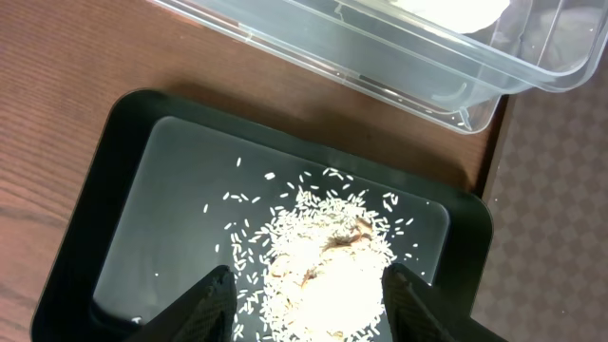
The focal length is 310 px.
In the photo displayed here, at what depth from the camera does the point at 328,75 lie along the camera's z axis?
0.249 meters

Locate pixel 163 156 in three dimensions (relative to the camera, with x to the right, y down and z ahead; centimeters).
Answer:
(-11.1, -1.2, 23.9)

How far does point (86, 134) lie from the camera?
240 mm

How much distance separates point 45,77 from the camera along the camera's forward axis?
0.789ft

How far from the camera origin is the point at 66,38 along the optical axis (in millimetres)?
243

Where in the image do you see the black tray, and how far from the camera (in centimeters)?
(133, 199), 23.6 centimeters

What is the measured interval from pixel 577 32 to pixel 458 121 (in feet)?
0.309

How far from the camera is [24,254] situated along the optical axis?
0.233m

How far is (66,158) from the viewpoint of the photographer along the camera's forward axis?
9.37 inches

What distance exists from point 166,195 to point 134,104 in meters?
0.071

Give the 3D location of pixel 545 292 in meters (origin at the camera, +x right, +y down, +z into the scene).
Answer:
(0.195, 0.098, 0.248)

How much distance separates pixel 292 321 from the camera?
0.770 feet

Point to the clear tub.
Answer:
(417, 66)

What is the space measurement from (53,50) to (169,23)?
9.3 cm

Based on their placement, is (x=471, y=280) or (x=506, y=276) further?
(x=506, y=276)

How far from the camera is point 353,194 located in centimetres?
24.4

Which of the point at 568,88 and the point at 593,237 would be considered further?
the point at 593,237

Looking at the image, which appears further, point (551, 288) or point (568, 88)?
point (551, 288)

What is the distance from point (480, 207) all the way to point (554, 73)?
0.314ft
